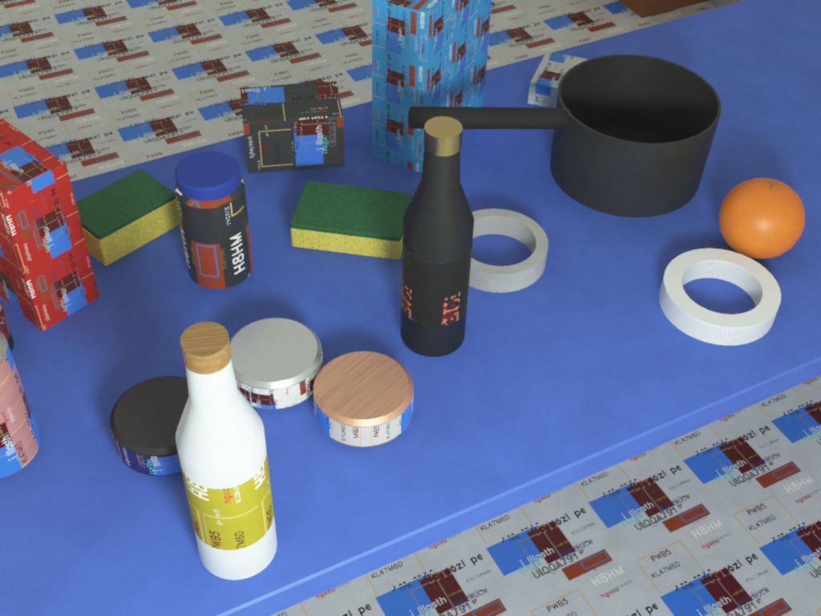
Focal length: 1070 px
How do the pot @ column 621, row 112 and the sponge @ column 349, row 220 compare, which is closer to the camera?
It looks like the sponge is nearer.
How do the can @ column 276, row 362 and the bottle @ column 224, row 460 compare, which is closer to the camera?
It looks like the bottle is nearer.
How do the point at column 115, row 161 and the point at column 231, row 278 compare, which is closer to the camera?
It looks like the point at column 231, row 278 is nearer.
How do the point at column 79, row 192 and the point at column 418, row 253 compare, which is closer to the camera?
It looks like the point at column 418, row 253 is nearer.
